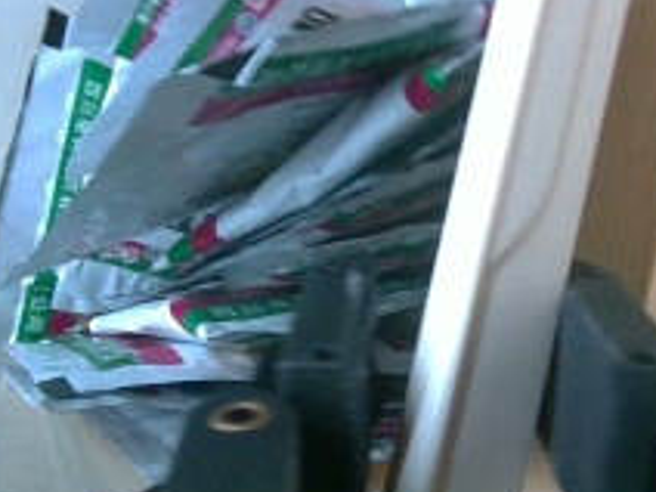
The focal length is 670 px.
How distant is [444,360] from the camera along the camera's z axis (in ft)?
0.218

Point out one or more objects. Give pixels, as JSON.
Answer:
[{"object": "sachets", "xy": [249, 153]}]

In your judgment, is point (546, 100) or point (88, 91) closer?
point (546, 100)

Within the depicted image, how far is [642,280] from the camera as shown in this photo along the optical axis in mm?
118

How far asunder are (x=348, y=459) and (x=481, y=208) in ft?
0.104

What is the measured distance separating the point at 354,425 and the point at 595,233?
78 mm

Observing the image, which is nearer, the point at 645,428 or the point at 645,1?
the point at 645,428

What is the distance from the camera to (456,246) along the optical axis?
2.66 inches

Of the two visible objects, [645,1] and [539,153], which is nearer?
[539,153]

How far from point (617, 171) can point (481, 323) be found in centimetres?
7.8

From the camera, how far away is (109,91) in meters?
0.181

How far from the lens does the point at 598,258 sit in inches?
5.01

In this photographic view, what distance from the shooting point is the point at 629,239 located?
122 mm

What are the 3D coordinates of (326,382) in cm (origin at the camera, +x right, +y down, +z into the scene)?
(0.0, 1.5, 7.4)

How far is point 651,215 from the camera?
12.0 centimetres

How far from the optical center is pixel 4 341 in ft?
0.558

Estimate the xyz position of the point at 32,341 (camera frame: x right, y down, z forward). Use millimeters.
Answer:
(-70, 23, 167)

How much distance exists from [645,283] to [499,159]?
6.7 centimetres
